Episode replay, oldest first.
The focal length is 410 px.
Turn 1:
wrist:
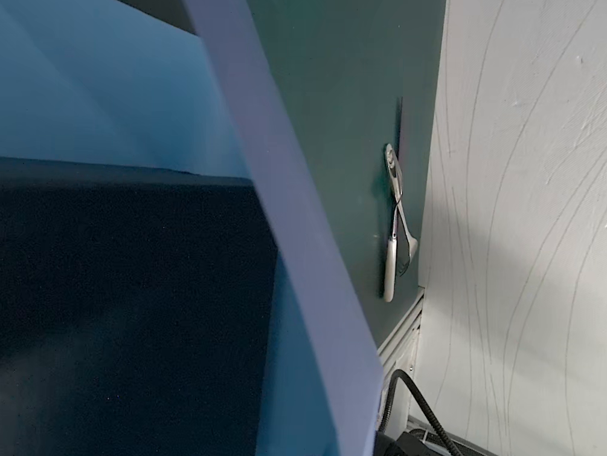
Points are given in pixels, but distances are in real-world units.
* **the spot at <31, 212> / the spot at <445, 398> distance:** 0.80 meters
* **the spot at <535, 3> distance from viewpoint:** 0.49 meters
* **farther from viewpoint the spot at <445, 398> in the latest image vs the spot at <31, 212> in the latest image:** The spot at <445, 398> in the latest image
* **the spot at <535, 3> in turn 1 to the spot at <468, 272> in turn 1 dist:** 0.35 meters
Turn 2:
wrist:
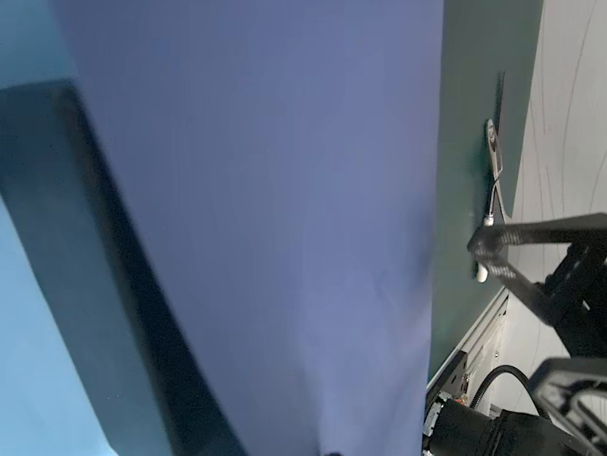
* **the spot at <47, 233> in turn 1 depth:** 0.09 meters
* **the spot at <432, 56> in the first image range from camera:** 0.48 meters
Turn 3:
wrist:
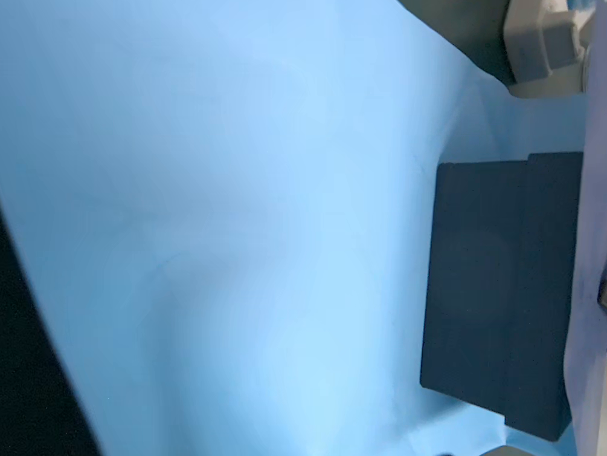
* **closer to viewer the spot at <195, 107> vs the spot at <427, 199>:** The spot at <195, 107>
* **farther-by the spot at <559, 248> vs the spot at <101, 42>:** 0.09 meters
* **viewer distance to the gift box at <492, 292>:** 0.21 meters
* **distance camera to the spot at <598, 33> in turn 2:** 0.50 meters
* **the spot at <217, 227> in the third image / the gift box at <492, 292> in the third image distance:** 0.15 meters
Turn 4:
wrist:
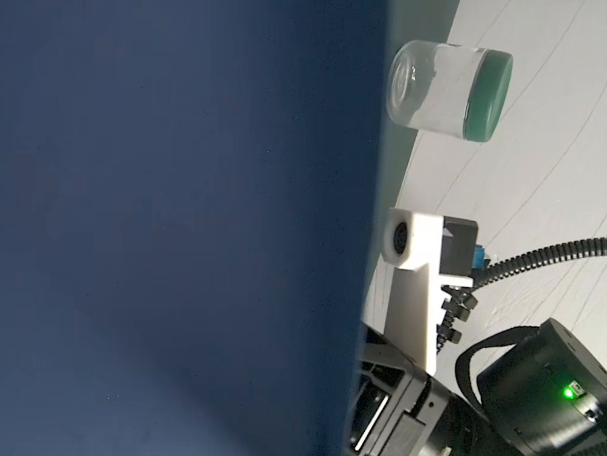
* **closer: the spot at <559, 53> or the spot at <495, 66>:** The spot at <495, 66>
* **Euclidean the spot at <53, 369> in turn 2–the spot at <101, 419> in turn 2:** 0.02 meters
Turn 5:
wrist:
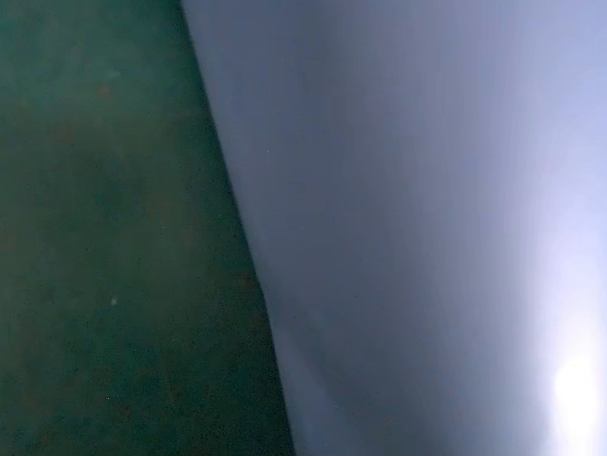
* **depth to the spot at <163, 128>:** 0.09 meters
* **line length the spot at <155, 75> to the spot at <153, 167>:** 0.02 meters
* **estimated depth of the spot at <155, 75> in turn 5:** 0.09 meters
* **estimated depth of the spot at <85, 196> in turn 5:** 0.08 meters
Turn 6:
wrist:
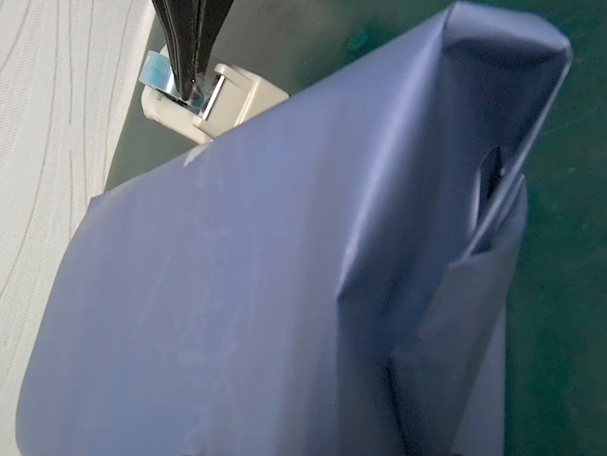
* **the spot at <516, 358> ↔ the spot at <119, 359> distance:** 0.13 meters
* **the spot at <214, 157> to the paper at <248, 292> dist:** 0.05 meters
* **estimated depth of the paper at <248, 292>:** 0.10 meters
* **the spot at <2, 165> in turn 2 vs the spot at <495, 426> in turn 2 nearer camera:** The spot at <2, 165> in turn 2
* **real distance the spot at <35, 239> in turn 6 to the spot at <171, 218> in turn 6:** 0.38 meters
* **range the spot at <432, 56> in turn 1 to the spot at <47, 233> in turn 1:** 0.48 meters
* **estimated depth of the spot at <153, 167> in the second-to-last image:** 0.09 meters
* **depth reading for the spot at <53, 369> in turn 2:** 0.14 meters
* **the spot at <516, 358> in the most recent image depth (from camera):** 0.12 meters
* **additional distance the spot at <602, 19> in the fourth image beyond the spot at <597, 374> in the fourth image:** 0.32 meters
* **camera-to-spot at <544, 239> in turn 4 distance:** 0.55 meters
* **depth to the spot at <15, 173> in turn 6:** 0.44 meters
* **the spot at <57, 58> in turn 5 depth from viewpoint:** 0.08 meters
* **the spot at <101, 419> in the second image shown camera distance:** 0.14 meters
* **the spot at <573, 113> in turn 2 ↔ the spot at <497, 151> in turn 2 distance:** 0.20 meters
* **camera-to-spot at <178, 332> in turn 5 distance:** 0.09 meters
